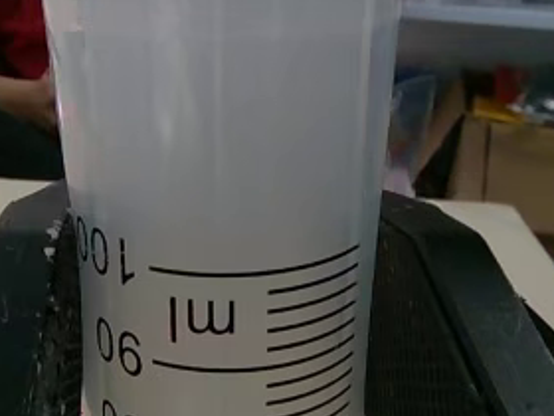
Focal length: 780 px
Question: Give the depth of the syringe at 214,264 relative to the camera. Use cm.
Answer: About 7.5 centimetres.

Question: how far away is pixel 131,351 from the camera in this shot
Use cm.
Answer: Looks like 8.1 centimetres.

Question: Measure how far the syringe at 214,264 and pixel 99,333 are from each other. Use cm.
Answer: Roughly 1.7 centimetres in a straight line.

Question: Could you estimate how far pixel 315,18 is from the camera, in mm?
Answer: Somewhere near 71 millimetres.

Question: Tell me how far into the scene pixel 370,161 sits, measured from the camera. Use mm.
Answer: 80 millimetres or so.

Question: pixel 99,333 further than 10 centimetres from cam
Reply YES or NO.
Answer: NO

